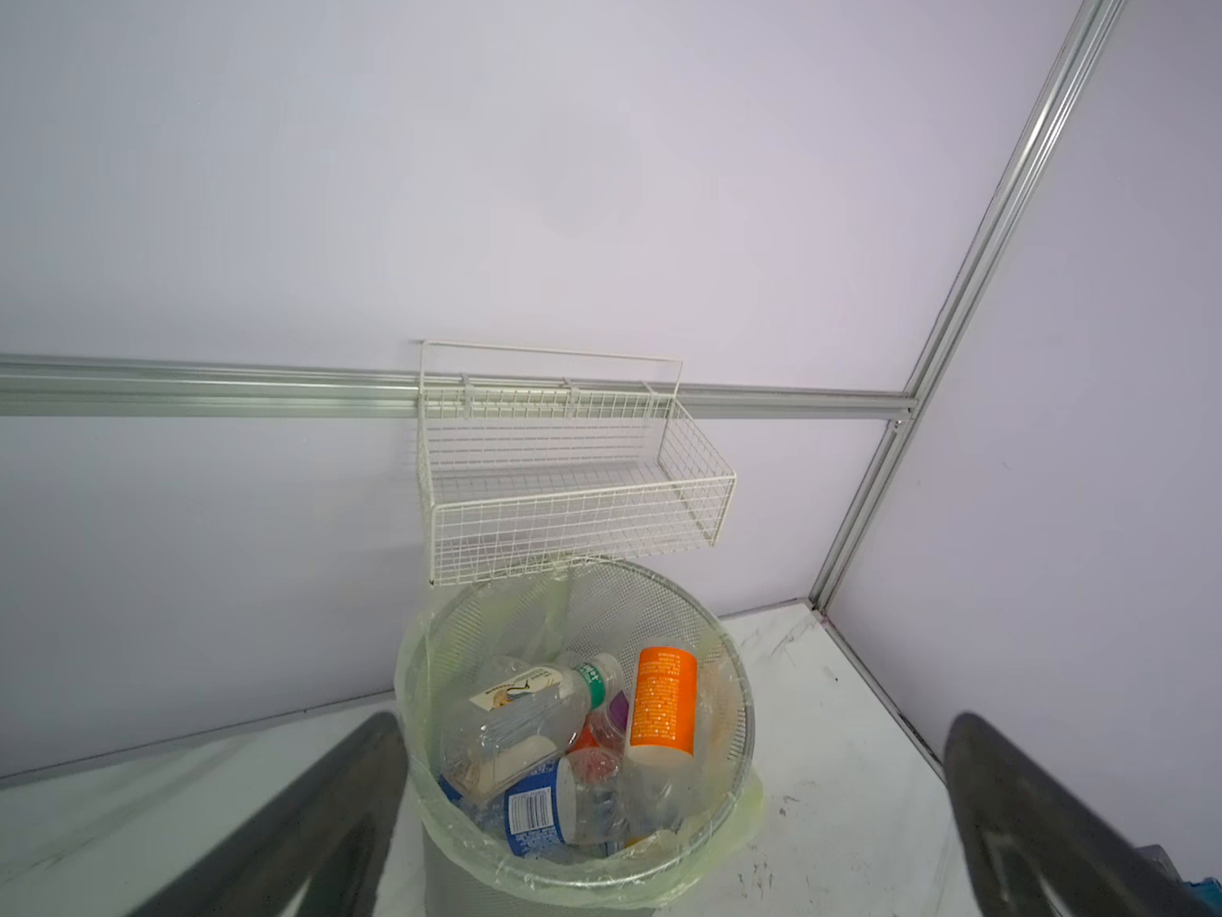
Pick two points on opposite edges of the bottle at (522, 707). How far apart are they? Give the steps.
Real size ≈ 7.3 cm
Opposite edges: (504, 679), (554, 757)
Size in pixels = sqrt((554 - 504)^2 + (757 - 679)^2) = 93 px
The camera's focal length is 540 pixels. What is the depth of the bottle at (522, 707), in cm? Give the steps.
Distance from the camera = focal length * real size / size in pixels = 540 * 7.3 / 93 = 42.4 cm
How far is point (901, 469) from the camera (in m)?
0.884
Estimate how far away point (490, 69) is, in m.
0.404
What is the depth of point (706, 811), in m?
0.349
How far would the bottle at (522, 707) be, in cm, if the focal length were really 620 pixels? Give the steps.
Distance from the camera = focal length * real size / size in pixels = 620 * 7.3 / 93 = 48.7 cm
